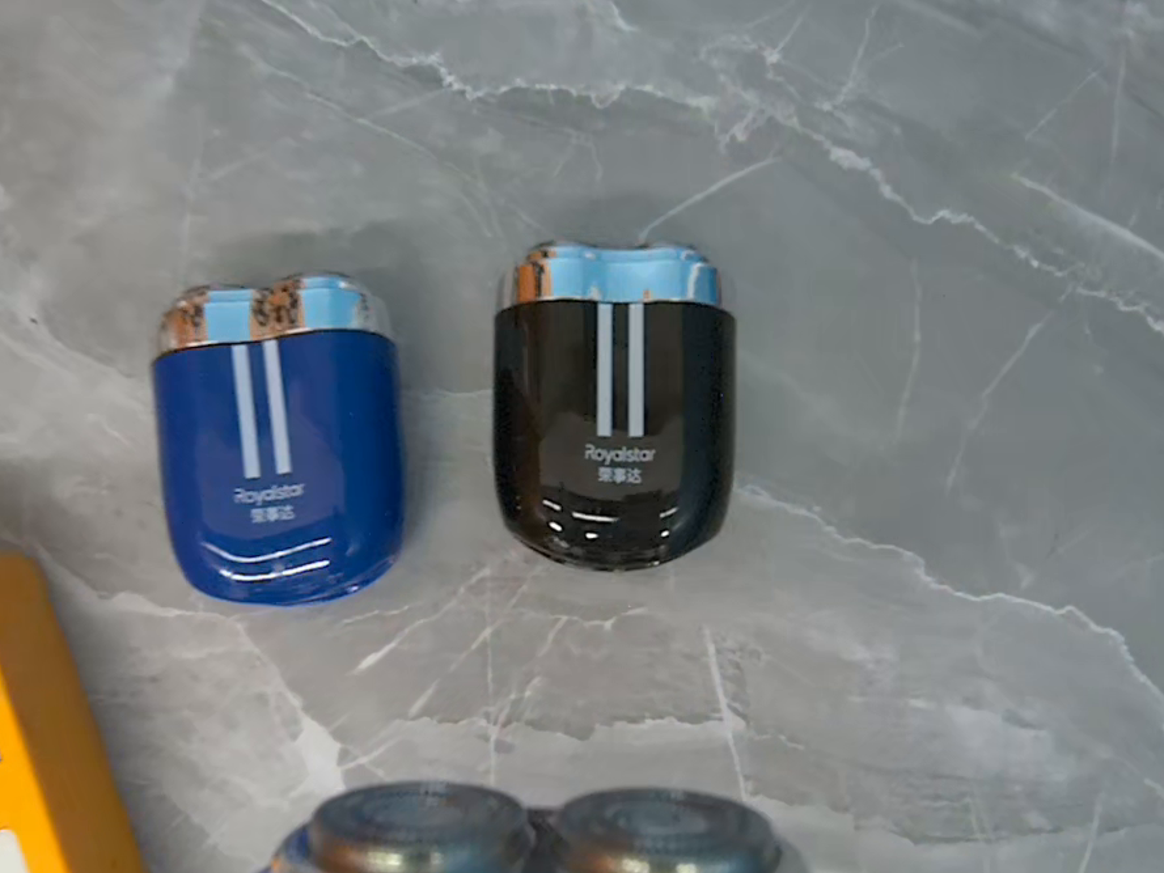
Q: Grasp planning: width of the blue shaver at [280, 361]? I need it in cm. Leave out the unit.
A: 5.3
